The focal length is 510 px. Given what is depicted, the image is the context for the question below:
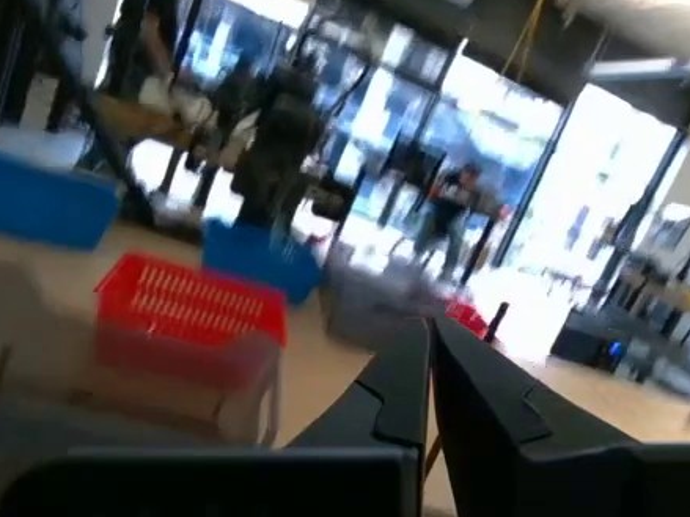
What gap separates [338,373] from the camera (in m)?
0.54

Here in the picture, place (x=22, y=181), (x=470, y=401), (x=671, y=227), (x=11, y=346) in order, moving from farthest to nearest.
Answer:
1. (x=671, y=227)
2. (x=22, y=181)
3. (x=11, y=346)
4. (x=470, y=401)

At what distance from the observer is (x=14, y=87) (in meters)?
0.68

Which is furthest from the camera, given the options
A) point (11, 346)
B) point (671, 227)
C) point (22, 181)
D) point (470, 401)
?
point (671, 227)

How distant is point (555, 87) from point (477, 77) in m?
0.59

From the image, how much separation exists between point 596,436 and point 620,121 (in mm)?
3764

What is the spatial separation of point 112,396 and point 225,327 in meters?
0.13

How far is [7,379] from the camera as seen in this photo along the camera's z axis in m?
0.36

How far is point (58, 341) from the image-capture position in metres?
0.39

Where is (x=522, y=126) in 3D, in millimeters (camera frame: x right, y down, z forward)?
(1176, -873, 3277)

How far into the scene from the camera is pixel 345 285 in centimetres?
59.3

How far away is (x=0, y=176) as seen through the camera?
1.761ft

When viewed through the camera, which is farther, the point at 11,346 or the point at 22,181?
the point at 22,181

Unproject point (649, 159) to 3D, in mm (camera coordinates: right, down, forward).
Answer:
(2041, -665, 3224)

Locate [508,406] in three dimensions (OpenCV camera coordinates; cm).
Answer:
(2.2, 2.0, 6.6)

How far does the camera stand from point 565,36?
128.24 inches

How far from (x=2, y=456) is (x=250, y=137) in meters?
0.40

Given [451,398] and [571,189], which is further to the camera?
[571,189]

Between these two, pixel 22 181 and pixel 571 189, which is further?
pixel 571 189

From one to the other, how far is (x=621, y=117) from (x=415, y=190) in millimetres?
1486

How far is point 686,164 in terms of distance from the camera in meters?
3.17

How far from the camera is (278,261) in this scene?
0.64 m

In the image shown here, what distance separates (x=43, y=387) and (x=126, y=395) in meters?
0.05
